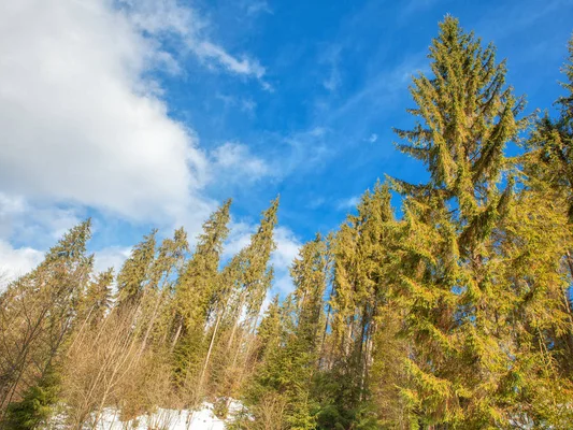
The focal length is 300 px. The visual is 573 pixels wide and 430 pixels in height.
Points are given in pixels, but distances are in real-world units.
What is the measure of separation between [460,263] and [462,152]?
11.2 feet

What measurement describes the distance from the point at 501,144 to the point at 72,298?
1659cm

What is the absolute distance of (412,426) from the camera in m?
7.13

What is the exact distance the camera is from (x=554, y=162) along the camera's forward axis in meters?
11.0

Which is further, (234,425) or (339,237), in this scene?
(339,237)

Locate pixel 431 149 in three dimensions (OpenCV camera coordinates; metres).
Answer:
(4.55, -2.04, 9.64)

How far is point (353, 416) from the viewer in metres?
13.1

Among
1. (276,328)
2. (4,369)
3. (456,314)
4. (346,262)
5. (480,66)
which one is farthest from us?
(276,328)

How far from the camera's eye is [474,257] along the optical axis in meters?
7.79

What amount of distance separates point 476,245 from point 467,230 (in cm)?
43

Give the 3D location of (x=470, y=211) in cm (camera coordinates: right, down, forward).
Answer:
(463, -9, 777)

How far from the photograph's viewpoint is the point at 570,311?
14487mm

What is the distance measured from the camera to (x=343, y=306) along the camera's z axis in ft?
58.5

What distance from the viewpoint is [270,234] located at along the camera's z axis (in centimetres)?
2914

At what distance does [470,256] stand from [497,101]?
16.7 ft

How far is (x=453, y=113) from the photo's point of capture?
30.1ft

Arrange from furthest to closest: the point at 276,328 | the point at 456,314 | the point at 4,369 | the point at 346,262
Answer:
1. the point at 276,328
2. the point at 346,262
3. the point at 4,369
4. the point at 456,314

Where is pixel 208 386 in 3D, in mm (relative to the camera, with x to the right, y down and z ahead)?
(-6142, 13386, 23387)

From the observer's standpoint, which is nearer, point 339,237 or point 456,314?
point 456,314

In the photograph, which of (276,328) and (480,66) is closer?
(480,66)

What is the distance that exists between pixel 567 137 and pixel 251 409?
17.8m

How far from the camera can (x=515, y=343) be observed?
6.90 meters

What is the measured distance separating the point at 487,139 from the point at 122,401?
818 inches
